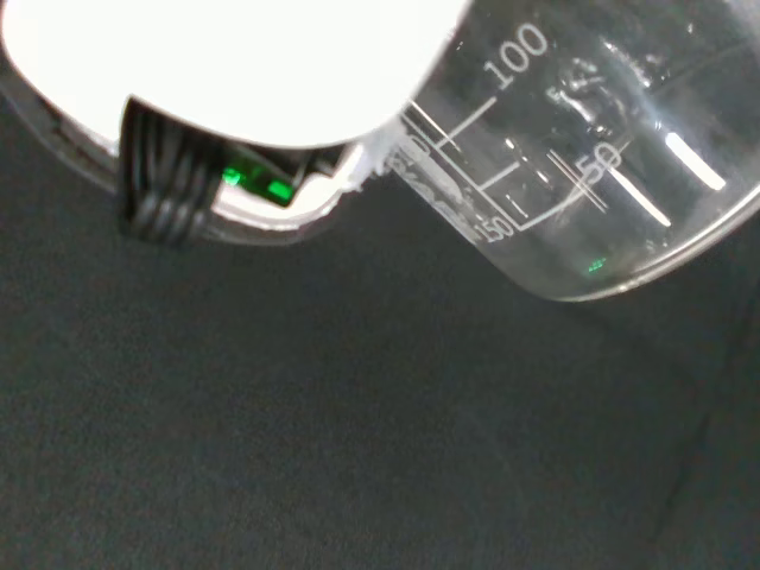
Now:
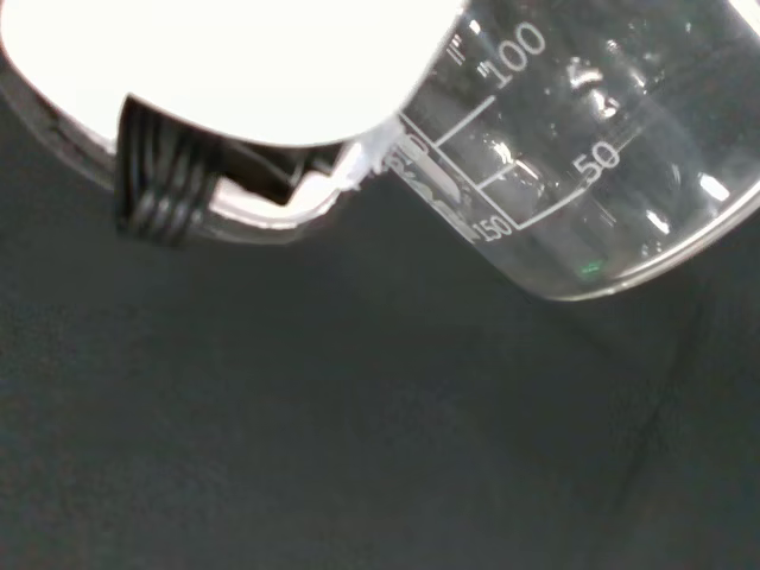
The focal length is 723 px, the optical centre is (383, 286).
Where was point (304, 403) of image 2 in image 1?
[302, 399]
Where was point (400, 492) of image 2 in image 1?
[410, 495]
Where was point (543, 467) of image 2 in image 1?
[571, 474]
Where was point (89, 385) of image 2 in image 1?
[81, 376]
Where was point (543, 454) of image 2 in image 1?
[570, 460]
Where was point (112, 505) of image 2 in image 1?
[104, 498]
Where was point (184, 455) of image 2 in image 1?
[178, 449]
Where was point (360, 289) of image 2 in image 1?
[359, 282]
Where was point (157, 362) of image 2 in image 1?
[148, 355]
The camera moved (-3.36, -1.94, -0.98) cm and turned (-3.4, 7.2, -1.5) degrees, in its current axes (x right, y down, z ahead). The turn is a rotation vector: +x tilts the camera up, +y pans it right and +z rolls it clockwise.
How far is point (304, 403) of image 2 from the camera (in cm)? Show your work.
Same point in image 1: (302, 399)
Lens distortion: small
Without the rotation = (302, 399) rotated by (3.4, -7.2, 1.5) degrees = (207, 354)
Shift in x = 207 - 304 = -97 px
Pixels from centre = 207 - 383 = -176 px
Depth = (focal length × move right - pixels from centre × move ahead) / shift = (723 × (-3.36) - (-176) × (-0.98)) / (-97) = (-2429.28 - 172.48) / (-97) = -2601.76 / (-97) = 26.8 cm
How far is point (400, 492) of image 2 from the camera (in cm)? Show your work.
Same point in image 1: (410, 495)
Lens distortion: small
Without the rotation = (410, 495) rotated by (3.4, -7.2, 1.5) degrees = (314, 449)
Shift in x = 314 - 400 = -86 px
Pixels from centre = 314 - 383 = -69 px
Depth = (focal length × move right - pixels from centre × move ahead) / shift = (723 × (-3.36) - (-69) × (-0.98)) / (-86) = (-2429.28 - 67.62) / (-86) = -2496.9 / (-86) = 29.0 cm
